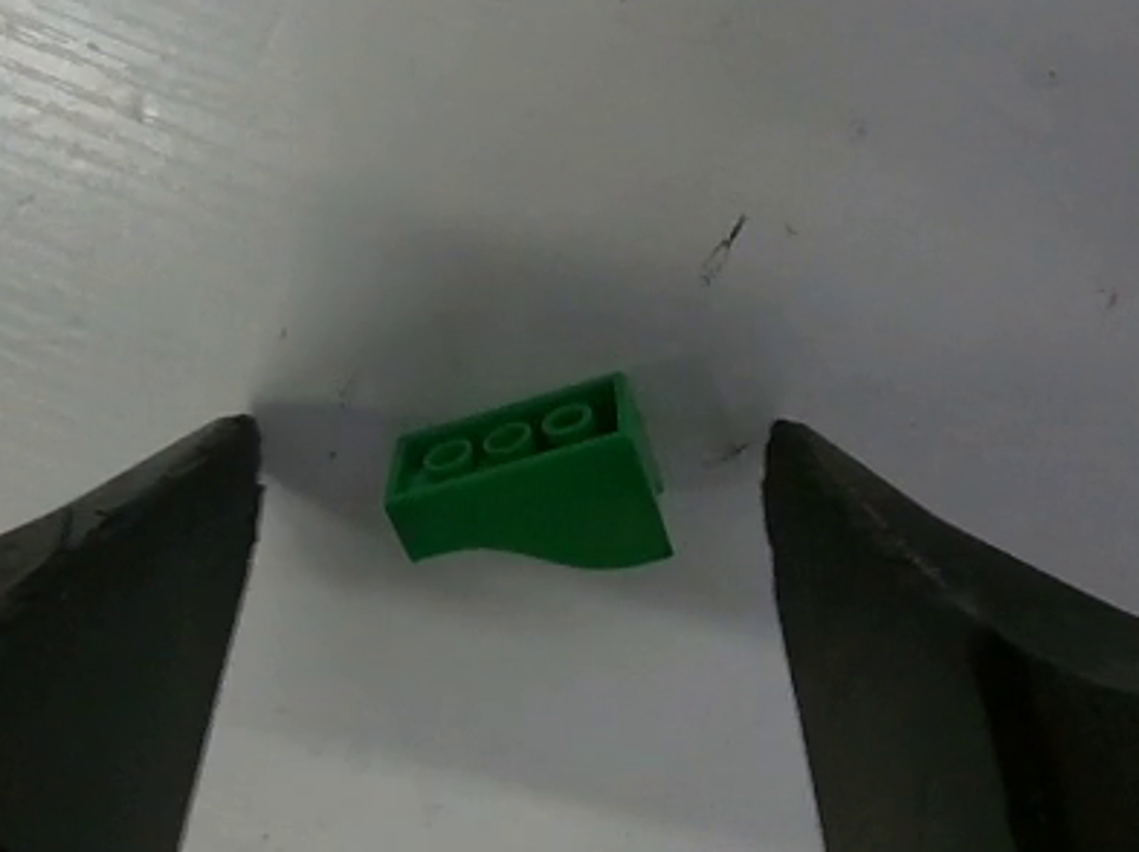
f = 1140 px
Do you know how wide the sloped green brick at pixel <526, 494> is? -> About 2.1 cm.
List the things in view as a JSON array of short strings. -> ["green toy brick", "left gripper finger", "right gripper finger", "pale scuffed surface"]
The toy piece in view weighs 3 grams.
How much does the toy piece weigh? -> 3 grams
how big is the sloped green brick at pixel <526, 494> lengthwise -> About 3.3 cm.
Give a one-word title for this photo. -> Brick
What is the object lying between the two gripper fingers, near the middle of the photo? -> It is a green plastic toy brick with a curved side.
